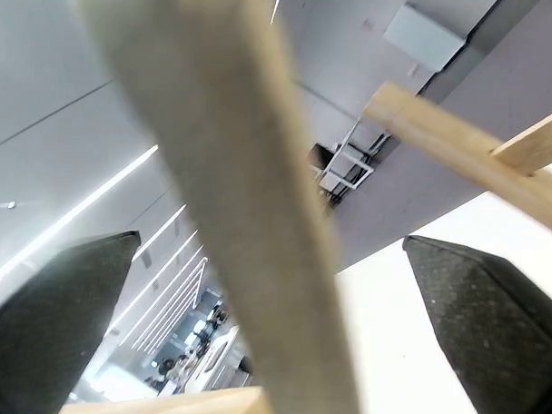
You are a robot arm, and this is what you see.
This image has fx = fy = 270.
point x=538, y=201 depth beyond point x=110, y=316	6.4 centimetres.
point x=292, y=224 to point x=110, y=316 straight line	7.1 centimetres.
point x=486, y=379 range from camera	6.3 centimetres.
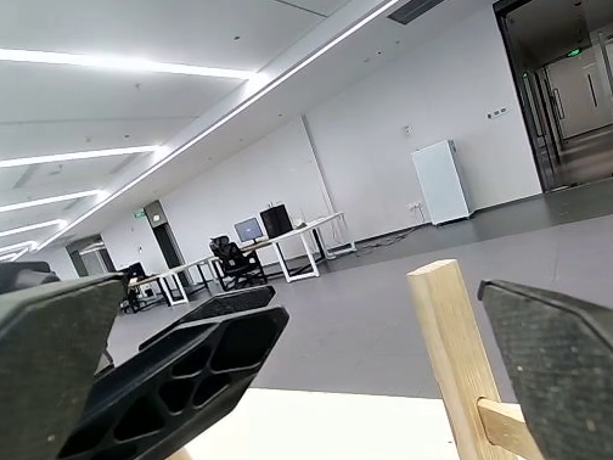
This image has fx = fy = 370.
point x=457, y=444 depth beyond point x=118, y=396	8.4 centimetres.
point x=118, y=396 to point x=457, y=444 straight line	17.7 centimetres.
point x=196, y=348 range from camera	11.9 centimetres.
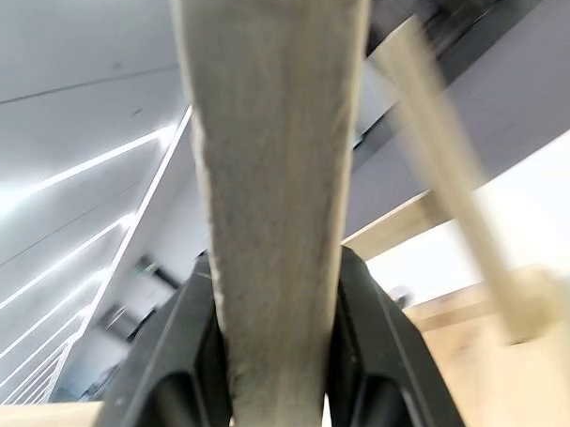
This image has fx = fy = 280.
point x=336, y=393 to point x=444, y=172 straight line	16.9 centimetres.
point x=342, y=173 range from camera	5.5 centimetres.
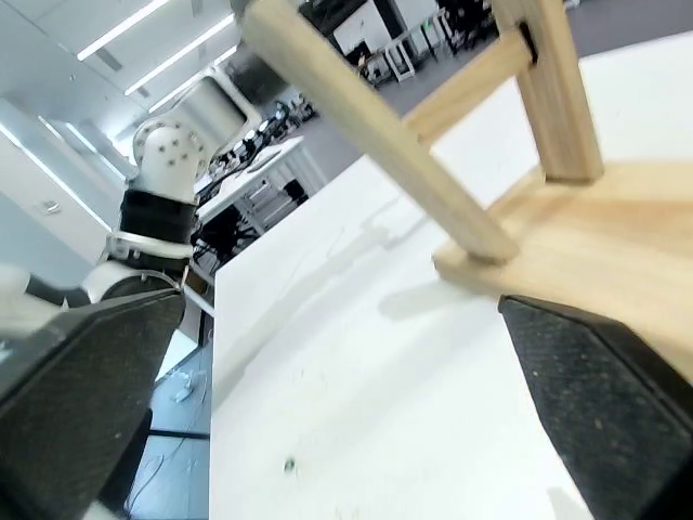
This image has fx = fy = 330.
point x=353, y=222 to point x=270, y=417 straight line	30.6 centimetres.
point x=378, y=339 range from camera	26.7 centimetres.
